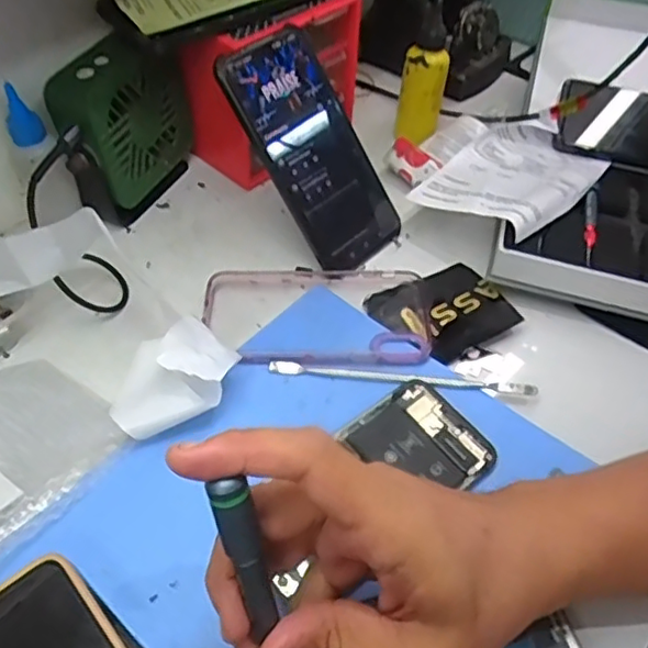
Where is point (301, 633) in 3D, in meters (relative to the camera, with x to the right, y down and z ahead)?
(-0.009, 0.119, 0.255)

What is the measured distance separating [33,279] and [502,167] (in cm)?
34.6

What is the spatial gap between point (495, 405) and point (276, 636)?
0.657ft

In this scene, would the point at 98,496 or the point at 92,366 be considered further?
the point at 92,366

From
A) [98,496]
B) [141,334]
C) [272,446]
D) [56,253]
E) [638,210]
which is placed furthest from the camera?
[638,210]

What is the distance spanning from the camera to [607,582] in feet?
0.915

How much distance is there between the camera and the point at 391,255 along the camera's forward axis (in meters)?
0.498

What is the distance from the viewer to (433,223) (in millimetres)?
503

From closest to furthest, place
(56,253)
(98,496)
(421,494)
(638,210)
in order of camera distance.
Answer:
(421,494) < (98,496) < (56,253) < (638,210)

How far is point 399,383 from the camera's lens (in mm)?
403

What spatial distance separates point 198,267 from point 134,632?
24.9cm

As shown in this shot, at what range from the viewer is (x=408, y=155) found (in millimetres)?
532

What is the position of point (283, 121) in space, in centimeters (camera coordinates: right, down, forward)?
(-2.7, -13.9, 45.4)

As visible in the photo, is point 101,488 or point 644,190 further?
point 644,190

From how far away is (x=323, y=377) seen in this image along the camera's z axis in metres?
0.411

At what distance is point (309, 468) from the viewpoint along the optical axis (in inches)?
8.99

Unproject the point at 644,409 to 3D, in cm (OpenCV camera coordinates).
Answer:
(20.1, 5.4, 41.7)

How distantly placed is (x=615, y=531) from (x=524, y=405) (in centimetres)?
13.6

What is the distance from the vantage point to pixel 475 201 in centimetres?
46.4

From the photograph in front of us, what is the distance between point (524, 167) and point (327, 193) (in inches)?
6.26

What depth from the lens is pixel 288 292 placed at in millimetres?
467

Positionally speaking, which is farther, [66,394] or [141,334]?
[141,334]

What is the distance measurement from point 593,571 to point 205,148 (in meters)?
0.428
